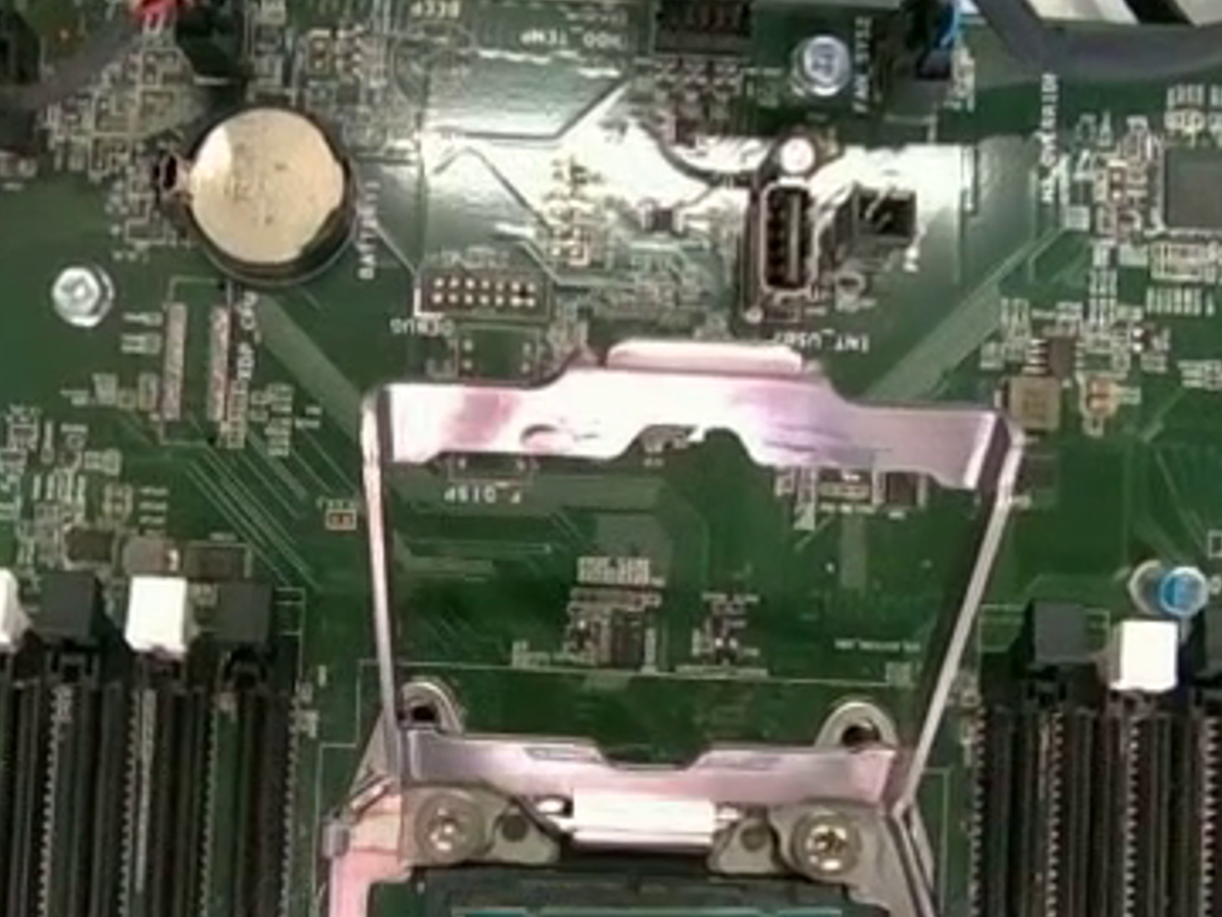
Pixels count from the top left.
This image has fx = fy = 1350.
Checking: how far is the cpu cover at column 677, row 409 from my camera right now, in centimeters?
~12.3 centimeters
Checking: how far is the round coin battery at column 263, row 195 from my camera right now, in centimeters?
~16.8 centimeters
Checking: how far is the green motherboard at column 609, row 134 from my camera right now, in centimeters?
~17.6 centimeters
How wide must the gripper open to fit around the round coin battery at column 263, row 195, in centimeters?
~1.9 centimeters
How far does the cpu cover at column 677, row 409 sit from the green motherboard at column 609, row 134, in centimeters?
~6.7 centimeters
